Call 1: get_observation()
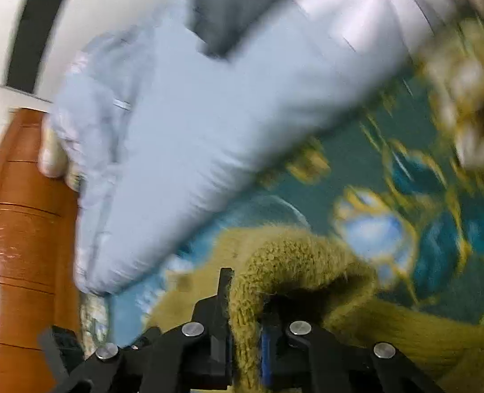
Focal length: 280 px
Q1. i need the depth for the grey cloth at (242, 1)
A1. 12.0 inches

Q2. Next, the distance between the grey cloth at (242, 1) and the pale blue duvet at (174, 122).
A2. 9.0 inches

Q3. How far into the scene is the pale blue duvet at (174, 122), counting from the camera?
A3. 17.6 inches

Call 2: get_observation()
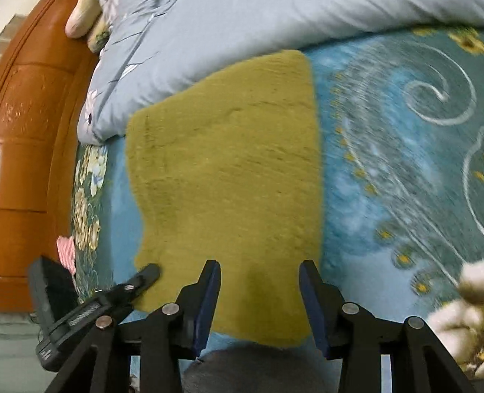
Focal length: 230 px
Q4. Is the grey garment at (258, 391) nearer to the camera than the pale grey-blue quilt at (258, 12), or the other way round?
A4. The grey garment

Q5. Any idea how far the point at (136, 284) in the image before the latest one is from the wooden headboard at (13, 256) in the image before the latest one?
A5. 33.0 inches

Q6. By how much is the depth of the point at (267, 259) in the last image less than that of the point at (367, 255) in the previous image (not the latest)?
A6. 1.1 inches

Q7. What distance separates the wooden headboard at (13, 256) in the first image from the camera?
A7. 34.5 inches

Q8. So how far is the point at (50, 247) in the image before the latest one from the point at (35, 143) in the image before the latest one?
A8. 23.8 inches

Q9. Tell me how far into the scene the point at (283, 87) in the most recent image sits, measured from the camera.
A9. 6.6 inches

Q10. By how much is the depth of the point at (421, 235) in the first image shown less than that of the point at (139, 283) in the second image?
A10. 1.5 inches

